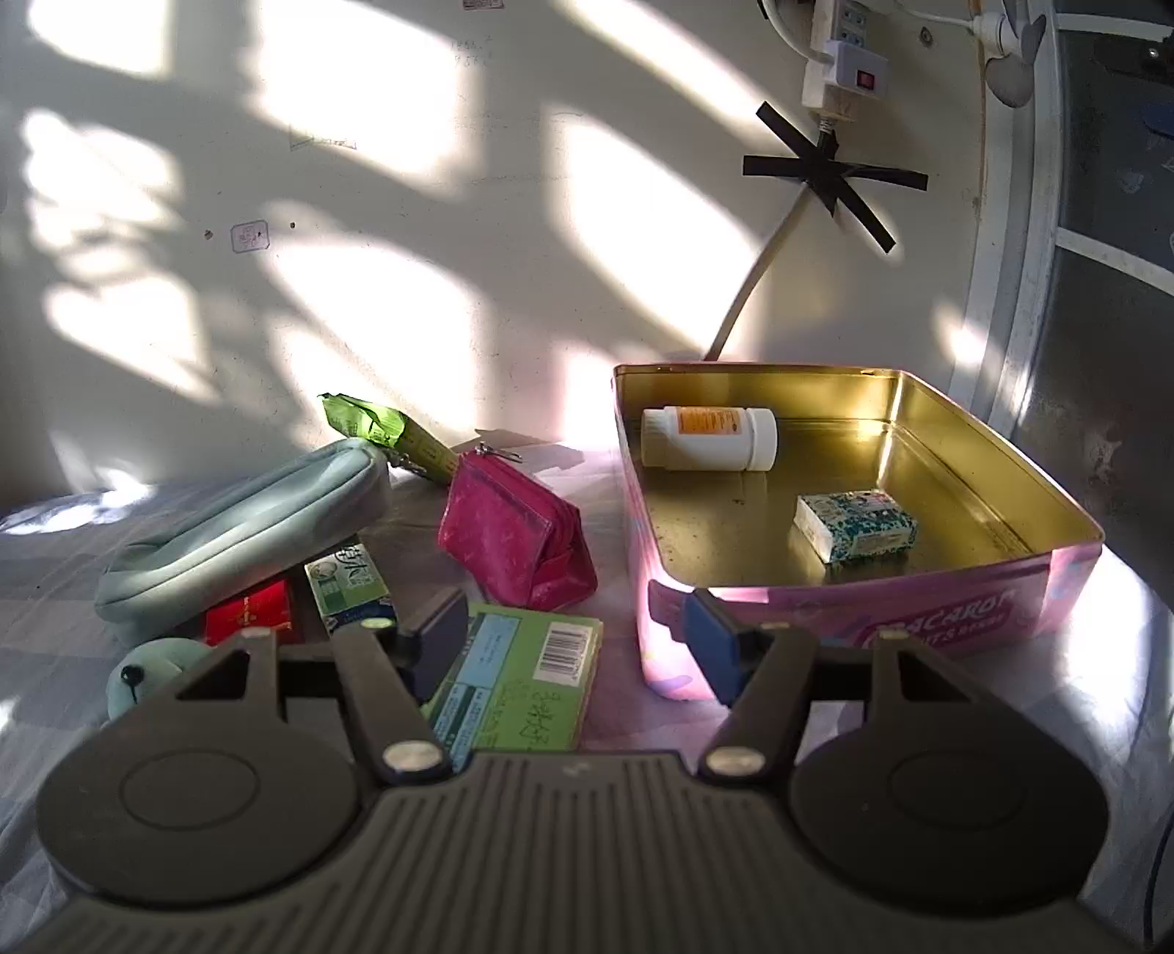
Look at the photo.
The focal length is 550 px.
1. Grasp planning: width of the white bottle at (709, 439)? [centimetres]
5.4cm.
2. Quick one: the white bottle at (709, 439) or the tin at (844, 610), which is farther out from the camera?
The white bottle.
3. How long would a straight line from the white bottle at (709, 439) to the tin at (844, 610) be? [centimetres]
23.1cm.
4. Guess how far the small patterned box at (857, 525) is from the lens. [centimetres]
32.7cm.
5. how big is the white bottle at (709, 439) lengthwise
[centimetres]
11.4cm.
